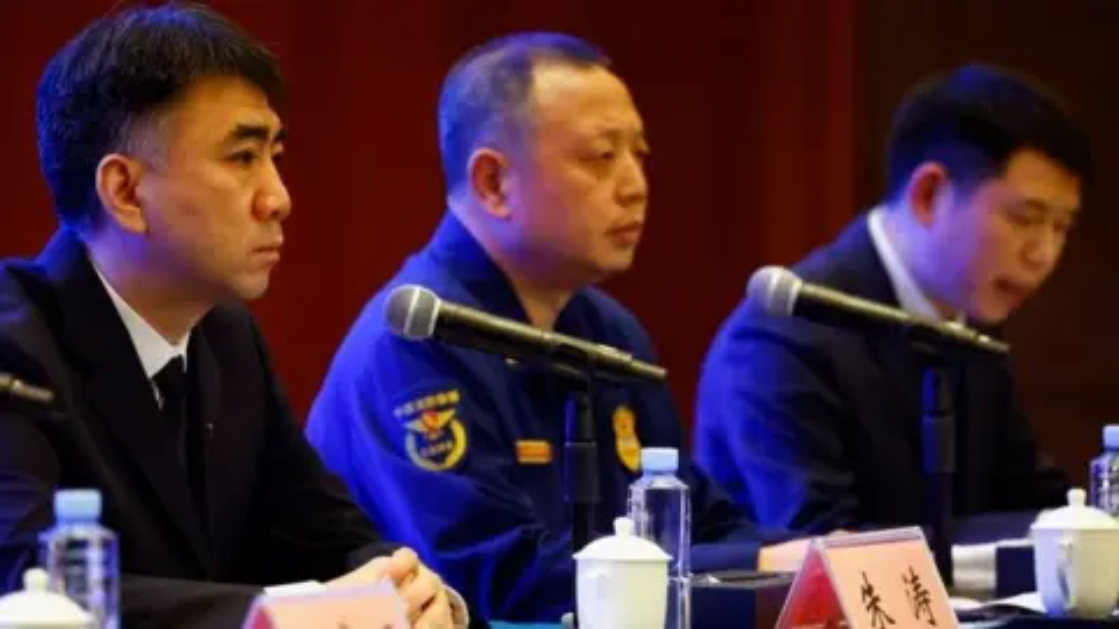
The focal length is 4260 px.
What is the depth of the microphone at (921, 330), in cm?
552.3
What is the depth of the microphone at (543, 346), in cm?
465.6
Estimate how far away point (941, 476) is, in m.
5.763
